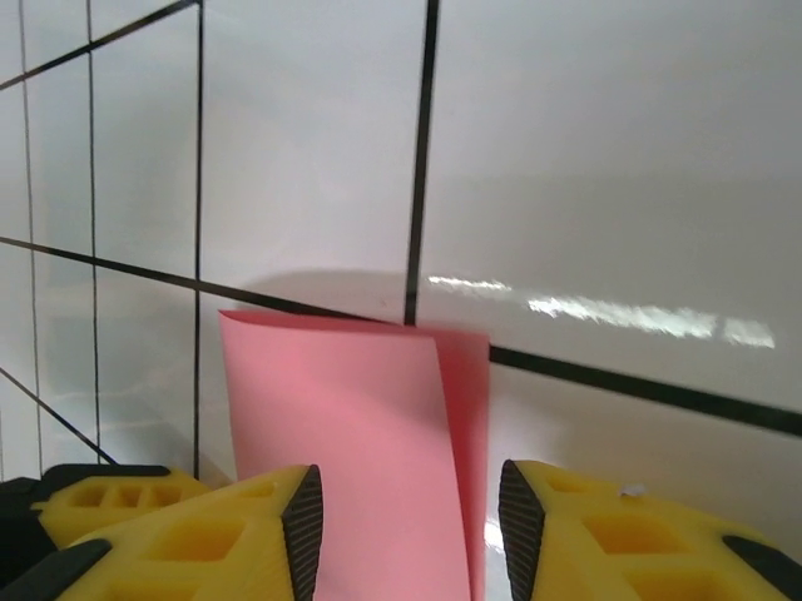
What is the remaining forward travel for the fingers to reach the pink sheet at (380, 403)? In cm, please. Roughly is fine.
3 centimeters
